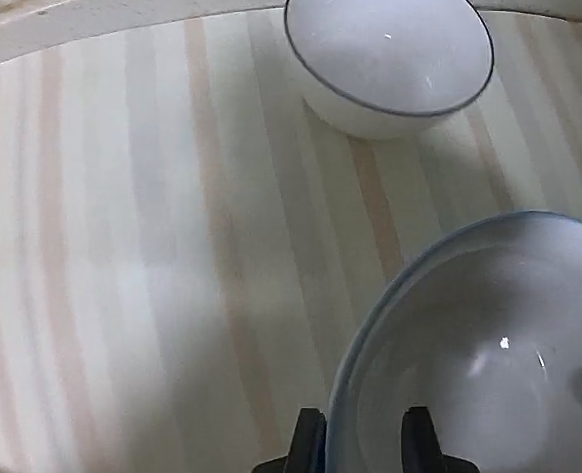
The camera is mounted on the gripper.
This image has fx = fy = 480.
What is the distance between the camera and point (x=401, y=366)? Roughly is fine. The camera is 0.15 meters from point (x=401, y=366).
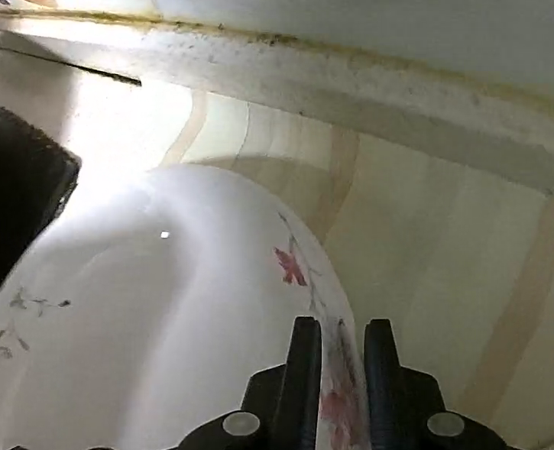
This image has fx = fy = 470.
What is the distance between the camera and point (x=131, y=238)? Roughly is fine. The camera is 0.20 meters from point (x=131, y=238).
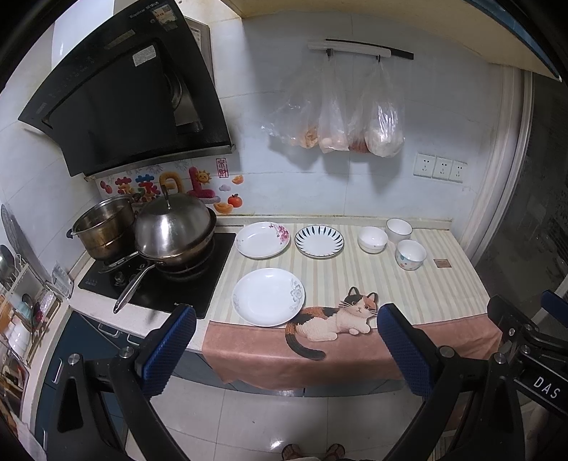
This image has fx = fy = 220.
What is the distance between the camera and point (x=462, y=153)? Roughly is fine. The camera is 0.63 meters from point (x=462, y=153).
